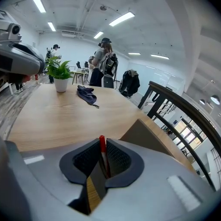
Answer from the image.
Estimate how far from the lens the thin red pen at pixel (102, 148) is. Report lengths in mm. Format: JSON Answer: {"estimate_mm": 102}
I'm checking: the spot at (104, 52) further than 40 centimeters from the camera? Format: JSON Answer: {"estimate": true}
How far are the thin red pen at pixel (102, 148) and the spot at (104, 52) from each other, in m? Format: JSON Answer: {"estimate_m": 1.297}
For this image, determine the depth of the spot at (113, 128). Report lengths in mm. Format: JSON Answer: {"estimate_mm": 279}
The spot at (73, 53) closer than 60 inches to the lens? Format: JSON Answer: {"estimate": false}
